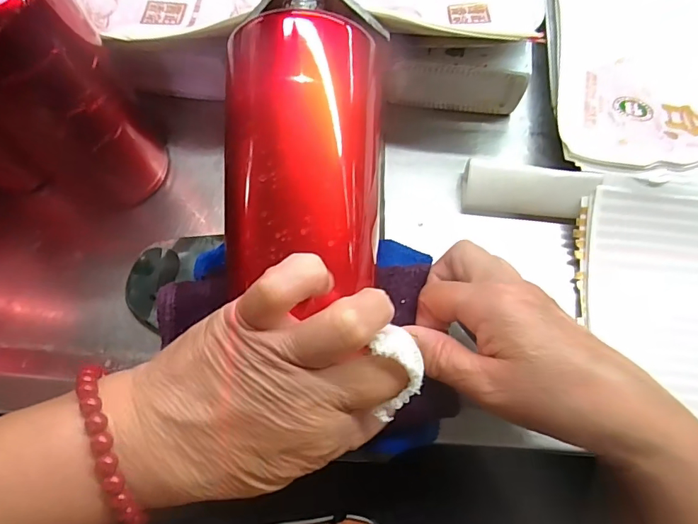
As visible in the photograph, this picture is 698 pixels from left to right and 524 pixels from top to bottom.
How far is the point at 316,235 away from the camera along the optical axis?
0.700ft

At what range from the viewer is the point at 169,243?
338 mm

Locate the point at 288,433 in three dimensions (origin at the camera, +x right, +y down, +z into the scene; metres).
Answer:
(-0.024, 0.066, 0.181)

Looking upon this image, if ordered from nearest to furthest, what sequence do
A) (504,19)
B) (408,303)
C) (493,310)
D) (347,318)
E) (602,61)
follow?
(347,318)
(493,310)
(408,303)
(504,19)
(602,61)

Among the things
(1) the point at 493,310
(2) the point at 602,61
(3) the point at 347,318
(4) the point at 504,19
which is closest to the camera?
(3) the point at 347,318

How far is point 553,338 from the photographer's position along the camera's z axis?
0.208 metres

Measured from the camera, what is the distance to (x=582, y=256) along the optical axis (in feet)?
1.081

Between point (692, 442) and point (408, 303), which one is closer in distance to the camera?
point (692, 442)

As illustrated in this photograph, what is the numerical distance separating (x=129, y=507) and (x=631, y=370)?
0.701 feet

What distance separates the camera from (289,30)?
0.790 feet

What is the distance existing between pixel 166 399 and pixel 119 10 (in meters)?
0.300

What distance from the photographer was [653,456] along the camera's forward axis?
0.617ft

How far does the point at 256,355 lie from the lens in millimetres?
181

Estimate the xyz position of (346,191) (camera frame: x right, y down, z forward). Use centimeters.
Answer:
(-0.1, -3.6, 24.0)

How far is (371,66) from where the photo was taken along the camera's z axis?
25.7cm

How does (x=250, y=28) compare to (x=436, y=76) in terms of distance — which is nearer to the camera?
(x=250, y=28)

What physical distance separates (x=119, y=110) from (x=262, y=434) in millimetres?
226

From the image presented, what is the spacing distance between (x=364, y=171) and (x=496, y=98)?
0.596ft

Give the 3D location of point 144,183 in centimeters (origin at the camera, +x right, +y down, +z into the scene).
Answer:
(-15.4, -6.0, 35.2)

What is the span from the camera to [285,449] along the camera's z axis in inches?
7.23

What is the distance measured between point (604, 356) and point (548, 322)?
2.6cm

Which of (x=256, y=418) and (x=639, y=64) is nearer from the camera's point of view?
(x=256, y=418)
